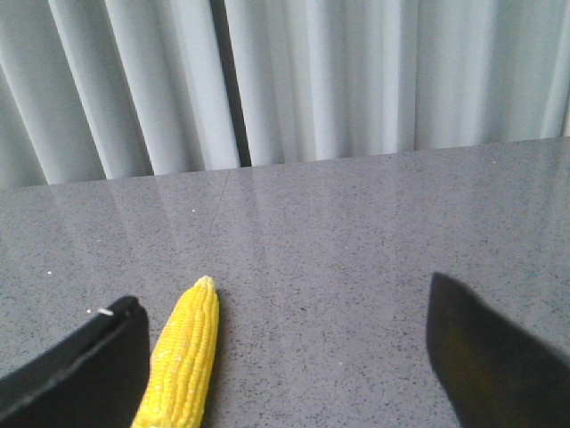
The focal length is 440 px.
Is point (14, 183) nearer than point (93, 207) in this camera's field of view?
No

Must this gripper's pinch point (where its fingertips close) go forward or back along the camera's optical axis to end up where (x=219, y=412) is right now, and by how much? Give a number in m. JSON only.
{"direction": "forward", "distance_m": 0.238}

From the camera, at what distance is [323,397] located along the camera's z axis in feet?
1.168

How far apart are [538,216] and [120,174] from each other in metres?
0.656

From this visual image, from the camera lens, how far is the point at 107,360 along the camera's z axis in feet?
0.303

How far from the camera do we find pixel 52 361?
0.269ft

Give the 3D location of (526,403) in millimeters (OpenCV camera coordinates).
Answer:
(41, 34, 75)

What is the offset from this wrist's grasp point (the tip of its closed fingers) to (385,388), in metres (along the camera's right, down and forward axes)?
(0.080, 0.117, 0.240)

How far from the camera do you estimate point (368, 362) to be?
380 mm

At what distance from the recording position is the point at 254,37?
67.7 centimetres

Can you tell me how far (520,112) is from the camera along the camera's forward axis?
0.722 metres

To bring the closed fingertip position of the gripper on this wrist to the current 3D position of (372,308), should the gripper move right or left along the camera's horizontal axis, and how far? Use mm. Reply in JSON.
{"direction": "right", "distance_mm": 86}

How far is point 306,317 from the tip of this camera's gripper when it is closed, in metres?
0.329

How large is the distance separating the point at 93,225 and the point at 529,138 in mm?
710

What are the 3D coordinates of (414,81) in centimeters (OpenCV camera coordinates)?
(21.1, -19.4, 70.2)

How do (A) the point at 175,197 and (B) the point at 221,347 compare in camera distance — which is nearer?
(B) the point at 221,347

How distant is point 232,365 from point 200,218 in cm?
27.4

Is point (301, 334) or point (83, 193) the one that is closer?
point (301, 334)

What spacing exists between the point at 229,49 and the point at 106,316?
65.7 centimetres

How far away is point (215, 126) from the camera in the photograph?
2.456 feet

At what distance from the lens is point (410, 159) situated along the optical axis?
0.720 m

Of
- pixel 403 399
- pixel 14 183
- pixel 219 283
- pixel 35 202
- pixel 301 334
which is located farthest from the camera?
pixel 14 183

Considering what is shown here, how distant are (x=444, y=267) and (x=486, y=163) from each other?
0.900 ft

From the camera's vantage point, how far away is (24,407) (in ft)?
0.222

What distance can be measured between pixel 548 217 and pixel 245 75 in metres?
0.473

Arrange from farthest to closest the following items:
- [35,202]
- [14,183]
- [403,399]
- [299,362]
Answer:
1. [14,183]
2. [35,202]
3. [299,362]
4. [403,399]

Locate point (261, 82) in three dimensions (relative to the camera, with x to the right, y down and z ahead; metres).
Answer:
(-0.034, -0.196, 0.712)
